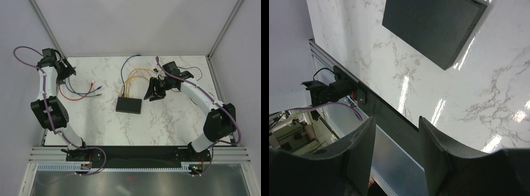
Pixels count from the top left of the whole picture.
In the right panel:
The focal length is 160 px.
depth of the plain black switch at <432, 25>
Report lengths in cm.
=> 24.2 cm, roughly.
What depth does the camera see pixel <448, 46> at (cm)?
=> It's about 23.8 cm away.
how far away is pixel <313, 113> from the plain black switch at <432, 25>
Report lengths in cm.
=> About 144.3 cm.
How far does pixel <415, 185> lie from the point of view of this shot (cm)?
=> Somewhere near 55.3 cm.
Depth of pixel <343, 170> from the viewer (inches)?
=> It's 2.5 in away.
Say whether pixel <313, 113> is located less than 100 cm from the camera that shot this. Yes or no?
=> no
